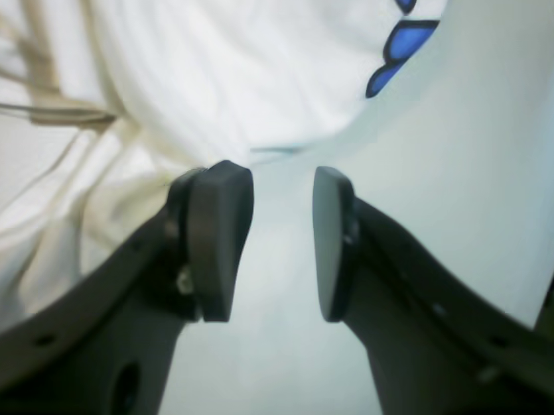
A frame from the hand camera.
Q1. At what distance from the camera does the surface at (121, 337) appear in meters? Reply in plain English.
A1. The distance between the lens and the surface at (121, 337) is 0.065 m.

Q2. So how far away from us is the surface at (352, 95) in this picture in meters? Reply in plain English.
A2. From the look of it, the surface at (352, 95) is 0.163 m from the camera.

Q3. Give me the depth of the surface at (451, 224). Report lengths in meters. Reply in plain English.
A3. The camera is separated from the surface at (451, 224) by 0.306 m.

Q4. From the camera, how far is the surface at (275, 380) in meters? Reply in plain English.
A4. The camera is separated from the surface at (275, 380) by 0.227 m.

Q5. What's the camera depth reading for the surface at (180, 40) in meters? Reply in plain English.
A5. Along the camera's viewing axis, the surface at (180, 40) is 0.131 m out.

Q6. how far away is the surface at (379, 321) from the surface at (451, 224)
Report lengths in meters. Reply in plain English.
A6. The vector from the surface at (451, 224) to the surface at (379, 321) has a length of 0.263 m.

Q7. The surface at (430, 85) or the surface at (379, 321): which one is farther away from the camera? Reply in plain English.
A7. Given the surface at (430, 85) and the surface at (379, 321), the farther one from the lens is the surface at (430, 85).

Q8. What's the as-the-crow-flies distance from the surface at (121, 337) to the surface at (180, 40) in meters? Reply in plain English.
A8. The distance of the surface at (121, 337) from the surface at (180, 40) is about 0.106 m.

